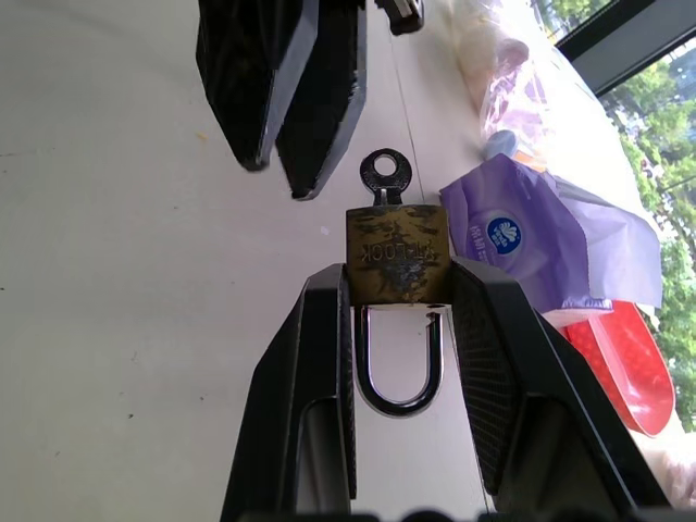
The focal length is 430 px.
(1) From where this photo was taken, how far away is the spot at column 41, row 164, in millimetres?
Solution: The depth is 164 mm.
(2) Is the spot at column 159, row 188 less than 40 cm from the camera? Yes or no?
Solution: Yes
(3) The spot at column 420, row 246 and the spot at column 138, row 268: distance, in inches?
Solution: Somewhere around 5.1 in.
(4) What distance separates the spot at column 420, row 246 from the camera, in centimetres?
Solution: It's 9.9 cm away.
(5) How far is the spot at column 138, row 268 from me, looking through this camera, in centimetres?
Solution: The depth is 17.6 cm.
